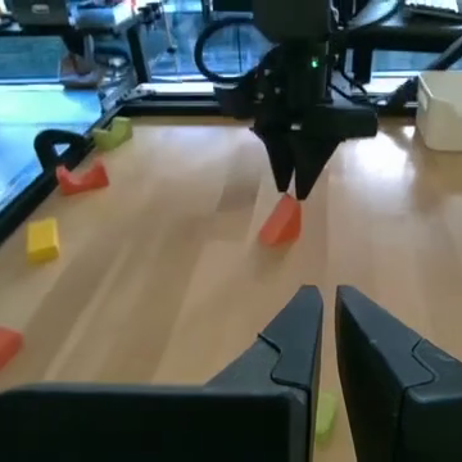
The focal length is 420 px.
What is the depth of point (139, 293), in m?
0.421
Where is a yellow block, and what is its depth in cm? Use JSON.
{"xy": [44, 238], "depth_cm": 47.0}
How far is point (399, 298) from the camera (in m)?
0.406
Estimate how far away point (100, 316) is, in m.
0.397
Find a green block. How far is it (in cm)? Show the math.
Position in the image: (112, 136)
Edges: (95, 143), (129, 124)
Apparent size = sqrt((129 - 95)**2 + (143 - 124)**2) = 39 px
Actual size ~ 6.7 cm
Depth = focal length * actual size / apparent size = 420 * 6.7 / 39 = 72.2 cm
